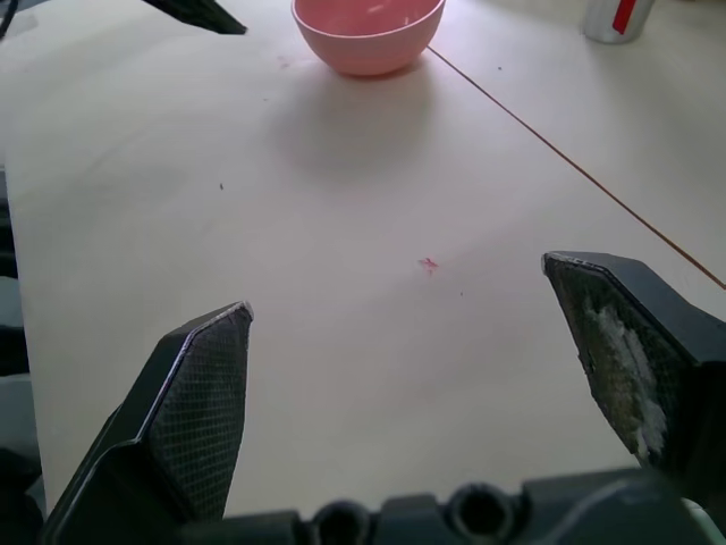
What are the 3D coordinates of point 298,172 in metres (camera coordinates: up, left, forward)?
(0.075, 0.044, 0.337)

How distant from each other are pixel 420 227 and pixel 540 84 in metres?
0.172

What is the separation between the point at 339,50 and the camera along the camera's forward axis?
0.358 metres

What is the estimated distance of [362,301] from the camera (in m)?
0.261

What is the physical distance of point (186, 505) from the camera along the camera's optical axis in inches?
2.52

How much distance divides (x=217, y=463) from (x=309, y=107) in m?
0.354

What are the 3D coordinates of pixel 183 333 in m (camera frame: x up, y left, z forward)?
(-0.011, 0.030, 0.077)

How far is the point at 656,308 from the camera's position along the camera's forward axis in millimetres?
65

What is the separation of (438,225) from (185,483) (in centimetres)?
24.5

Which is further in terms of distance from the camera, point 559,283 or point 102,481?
point 559,283

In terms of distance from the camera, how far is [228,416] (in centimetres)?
8.2

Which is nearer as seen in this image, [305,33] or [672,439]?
[672,439]

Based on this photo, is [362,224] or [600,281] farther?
[362,224]

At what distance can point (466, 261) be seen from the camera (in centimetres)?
26.9

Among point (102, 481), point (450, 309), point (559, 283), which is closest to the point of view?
point (102, 481)

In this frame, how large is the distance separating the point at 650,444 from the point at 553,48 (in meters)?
0.399

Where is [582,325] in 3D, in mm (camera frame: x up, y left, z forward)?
(-10, -43, 85)

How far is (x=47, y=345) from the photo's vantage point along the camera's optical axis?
283mm

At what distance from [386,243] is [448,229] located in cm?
4.1

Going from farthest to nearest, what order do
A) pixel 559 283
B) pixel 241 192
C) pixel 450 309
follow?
1. pixel 241 192
2. pixel 450 309
3. pixel 559 283

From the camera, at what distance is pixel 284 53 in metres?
0.433

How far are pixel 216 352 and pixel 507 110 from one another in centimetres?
33.4

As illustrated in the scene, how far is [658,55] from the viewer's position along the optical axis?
1.193 feet
